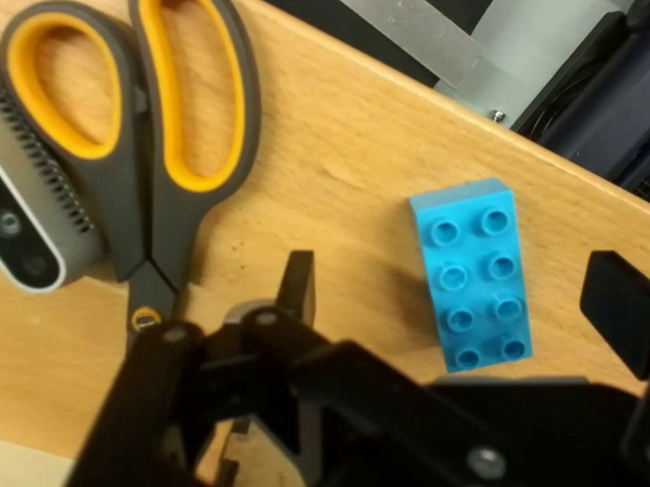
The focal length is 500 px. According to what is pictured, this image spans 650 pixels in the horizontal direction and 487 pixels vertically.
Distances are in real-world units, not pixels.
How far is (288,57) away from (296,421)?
12.3 centimetres

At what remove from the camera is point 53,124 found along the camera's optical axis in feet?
0.57

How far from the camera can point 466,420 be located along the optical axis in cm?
7.3

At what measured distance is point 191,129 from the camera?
179 mm

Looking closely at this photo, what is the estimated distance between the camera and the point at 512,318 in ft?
0.59

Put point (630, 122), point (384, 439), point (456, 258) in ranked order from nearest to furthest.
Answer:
1. point (384, 439)
2. point (456, 258)
3. point (630, 122)

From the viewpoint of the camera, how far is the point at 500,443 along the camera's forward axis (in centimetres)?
7.0

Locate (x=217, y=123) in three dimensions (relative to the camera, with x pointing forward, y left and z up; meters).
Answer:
(0.178, 0.037, 0.042)

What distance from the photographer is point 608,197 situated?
0.19 meters

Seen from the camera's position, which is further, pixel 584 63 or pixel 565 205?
pixel 584 63

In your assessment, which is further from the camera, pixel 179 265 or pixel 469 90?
pixel 469 90

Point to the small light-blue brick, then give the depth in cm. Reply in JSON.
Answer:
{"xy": [478, 284], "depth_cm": 18.1}

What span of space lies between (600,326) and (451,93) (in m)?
0.22

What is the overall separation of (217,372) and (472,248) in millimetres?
104

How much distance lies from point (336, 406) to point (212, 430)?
1.71 inches

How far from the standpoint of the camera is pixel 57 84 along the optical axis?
17.6cm

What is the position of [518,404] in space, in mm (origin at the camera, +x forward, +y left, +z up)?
(88, -35, -29)

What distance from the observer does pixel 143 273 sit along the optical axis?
19.2cm
